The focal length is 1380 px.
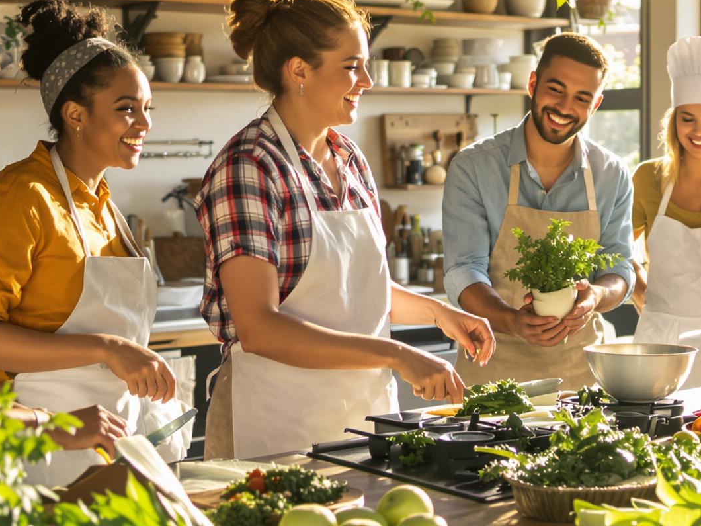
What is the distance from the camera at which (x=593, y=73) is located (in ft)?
12.2

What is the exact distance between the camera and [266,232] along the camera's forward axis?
114 inches

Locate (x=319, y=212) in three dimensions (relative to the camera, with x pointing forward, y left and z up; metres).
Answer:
(3.00, 0.07, 0.11)

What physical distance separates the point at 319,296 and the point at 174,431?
1.62 feet

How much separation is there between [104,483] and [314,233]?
4.01 ft

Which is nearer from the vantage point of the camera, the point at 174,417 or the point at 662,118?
the point at 174,417

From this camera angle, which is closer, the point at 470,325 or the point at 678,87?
the point at 470,325

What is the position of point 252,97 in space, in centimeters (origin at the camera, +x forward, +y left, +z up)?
(598, 42, 72)

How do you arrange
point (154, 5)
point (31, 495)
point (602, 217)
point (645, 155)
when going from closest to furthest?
point (31, 495) → point (602, 217) → point (154, 5) → point (645, 155)

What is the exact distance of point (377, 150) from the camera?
639cm

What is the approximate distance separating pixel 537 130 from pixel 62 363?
1.65 meters

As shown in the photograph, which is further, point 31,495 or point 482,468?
point 482,468

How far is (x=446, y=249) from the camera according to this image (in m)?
3.87

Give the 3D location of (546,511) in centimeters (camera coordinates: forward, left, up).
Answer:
(198, -28, -36)

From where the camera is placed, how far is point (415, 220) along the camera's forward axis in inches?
251

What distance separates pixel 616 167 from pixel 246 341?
61.0 inches

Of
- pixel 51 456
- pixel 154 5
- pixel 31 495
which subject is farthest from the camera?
pixel 154 5

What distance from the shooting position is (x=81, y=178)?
308cm

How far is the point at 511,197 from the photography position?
153 inches

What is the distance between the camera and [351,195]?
10.4ft

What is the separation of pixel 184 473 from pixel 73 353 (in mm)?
481

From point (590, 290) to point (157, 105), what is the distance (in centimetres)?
285

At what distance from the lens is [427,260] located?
6247mm
